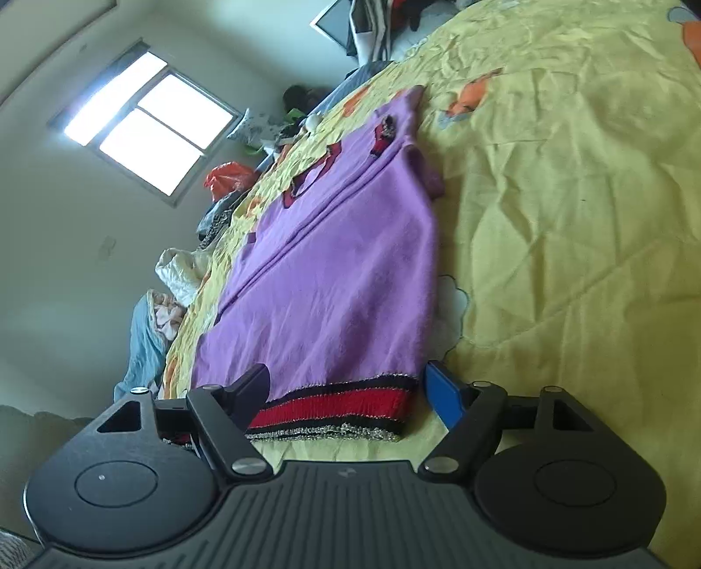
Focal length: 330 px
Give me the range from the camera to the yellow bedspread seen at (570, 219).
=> 12.4 cm
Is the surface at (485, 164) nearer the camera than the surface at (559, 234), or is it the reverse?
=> the surface at (559, 234)
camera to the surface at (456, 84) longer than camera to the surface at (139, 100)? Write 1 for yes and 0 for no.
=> 0
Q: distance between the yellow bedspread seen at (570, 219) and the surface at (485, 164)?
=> 9.2 cm
